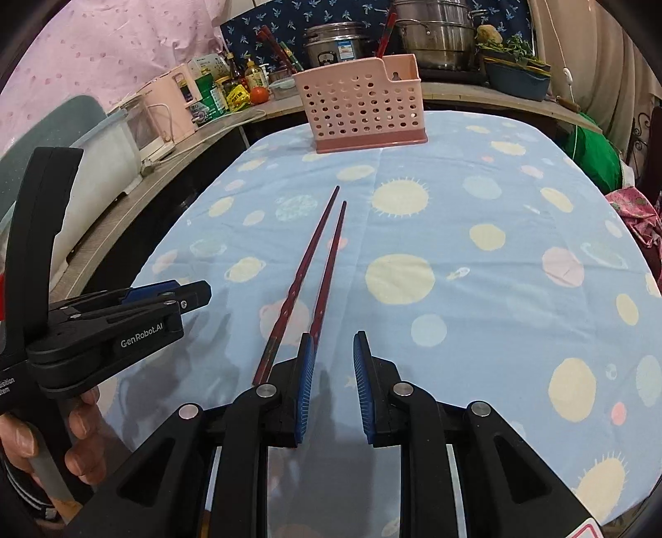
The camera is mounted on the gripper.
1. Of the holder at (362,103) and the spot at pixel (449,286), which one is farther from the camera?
the holder at (362,103)
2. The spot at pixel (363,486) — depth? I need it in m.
~0.107 metres
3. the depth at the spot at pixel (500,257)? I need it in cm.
~18.0 centimetres
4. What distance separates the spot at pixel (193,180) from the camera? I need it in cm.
~59.0 centimetres
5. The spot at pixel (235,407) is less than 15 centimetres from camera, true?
yes
